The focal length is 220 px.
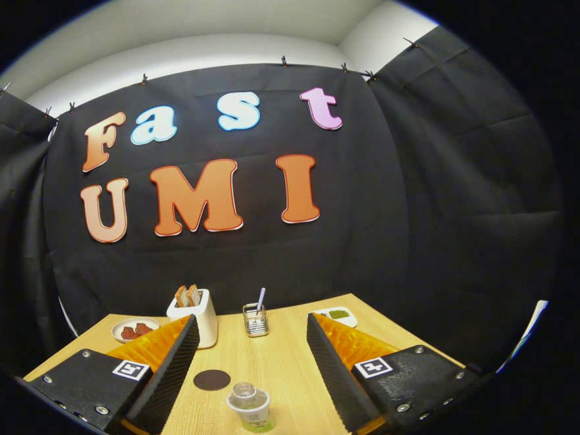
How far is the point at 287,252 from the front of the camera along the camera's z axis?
82.1 cm

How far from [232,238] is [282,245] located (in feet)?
0.64

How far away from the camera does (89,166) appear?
0.68 metres

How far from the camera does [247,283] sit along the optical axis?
0.79 metres

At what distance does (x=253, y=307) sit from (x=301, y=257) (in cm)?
28.8

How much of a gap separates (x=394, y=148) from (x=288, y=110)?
55.2cm

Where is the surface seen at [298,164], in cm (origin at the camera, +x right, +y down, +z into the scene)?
(3.9, -24.1, 84.2)

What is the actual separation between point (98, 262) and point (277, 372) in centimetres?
91.9

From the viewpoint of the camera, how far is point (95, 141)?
68.3 centimetres

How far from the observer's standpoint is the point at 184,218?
0.75 metres

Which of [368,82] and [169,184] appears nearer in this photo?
[169,184]

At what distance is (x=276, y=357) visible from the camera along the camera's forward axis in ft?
1.48

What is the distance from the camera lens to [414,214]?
906mm

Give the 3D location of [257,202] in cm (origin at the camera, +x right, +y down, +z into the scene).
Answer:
(-12.0, -6.6, 80.5)

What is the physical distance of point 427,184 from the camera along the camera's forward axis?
2.687ft

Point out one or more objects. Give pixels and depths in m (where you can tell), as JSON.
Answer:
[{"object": "white plate", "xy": [132, 324], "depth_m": 0.546}, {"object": "dark brown round coaster", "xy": [212, 380], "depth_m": 0.334}, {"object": "counter", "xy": [287, 372], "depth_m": 0.384}, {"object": "bottle", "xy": [251, 408]}, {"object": "white toaster", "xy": [203, 319], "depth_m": 0.484}]

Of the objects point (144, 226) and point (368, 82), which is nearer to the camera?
point (144, 226)
